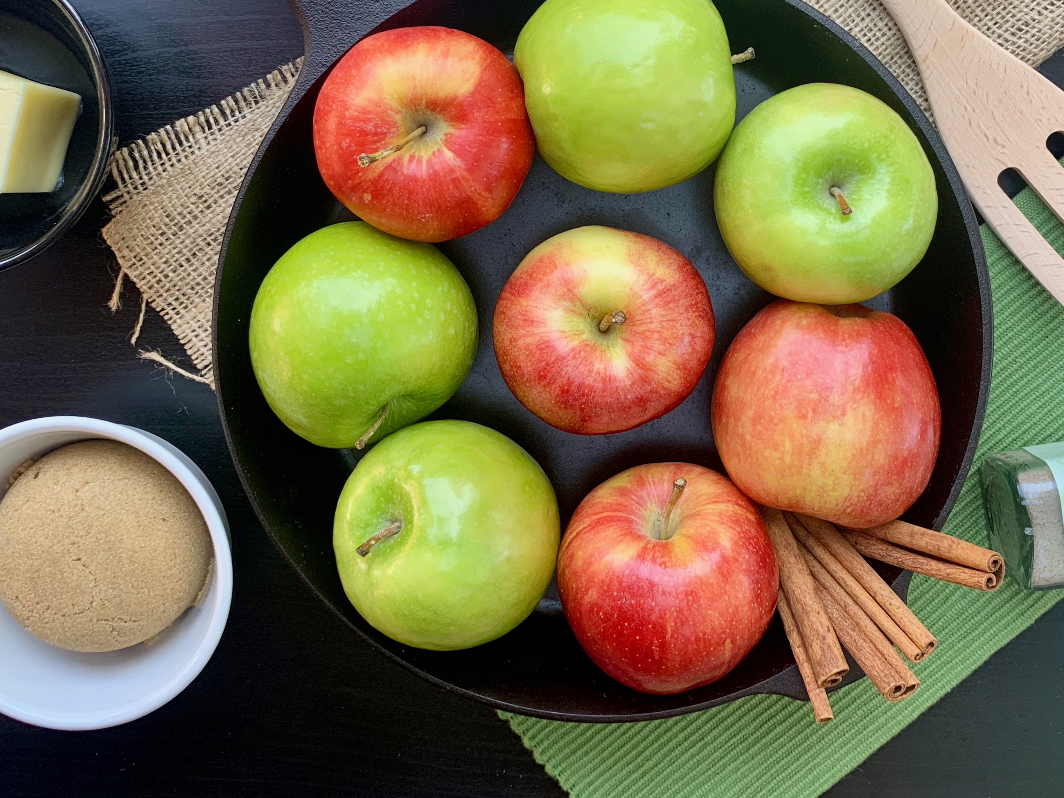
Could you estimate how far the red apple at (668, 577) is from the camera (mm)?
357 mm
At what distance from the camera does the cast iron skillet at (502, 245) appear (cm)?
42.8 cm
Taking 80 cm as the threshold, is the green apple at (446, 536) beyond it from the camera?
no
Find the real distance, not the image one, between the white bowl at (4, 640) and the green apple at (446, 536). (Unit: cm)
17.8 cm
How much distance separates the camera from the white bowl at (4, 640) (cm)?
40.9 cm
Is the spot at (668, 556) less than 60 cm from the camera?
yes
